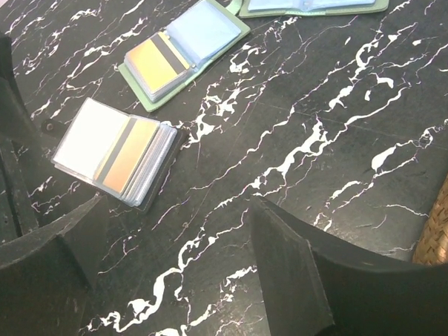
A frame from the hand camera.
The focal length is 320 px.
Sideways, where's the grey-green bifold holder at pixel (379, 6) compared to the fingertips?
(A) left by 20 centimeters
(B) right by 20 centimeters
(B)
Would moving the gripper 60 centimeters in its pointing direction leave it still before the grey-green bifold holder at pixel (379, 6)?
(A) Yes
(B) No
(B)
